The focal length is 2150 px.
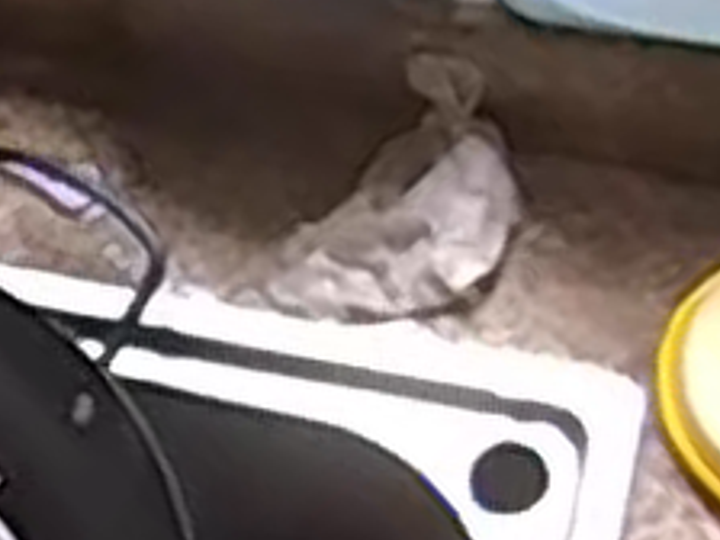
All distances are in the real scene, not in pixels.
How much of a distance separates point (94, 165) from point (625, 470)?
0.238 meters

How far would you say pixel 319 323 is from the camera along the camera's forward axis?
791 mm

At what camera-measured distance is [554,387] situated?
2.510ft

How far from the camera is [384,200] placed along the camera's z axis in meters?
0.805

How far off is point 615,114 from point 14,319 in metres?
0.235

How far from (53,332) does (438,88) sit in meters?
0.167

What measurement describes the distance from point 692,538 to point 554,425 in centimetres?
6.3

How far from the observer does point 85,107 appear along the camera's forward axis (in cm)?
84.0

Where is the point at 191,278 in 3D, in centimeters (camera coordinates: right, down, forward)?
(-6.3, 0.3, 81.0)

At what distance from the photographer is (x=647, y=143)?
80.2 cm

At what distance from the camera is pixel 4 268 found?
806mm

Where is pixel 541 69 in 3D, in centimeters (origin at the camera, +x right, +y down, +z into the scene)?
(6.7, -7.4, 78.7)

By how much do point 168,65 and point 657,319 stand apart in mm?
211

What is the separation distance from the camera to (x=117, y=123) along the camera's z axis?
84.0 centimetres

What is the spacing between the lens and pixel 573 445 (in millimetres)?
755

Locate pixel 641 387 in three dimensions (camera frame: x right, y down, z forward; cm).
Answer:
(9.9, 4.2, 75.4)

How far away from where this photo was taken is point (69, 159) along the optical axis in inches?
33.03

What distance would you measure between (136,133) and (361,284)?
4.50 inches
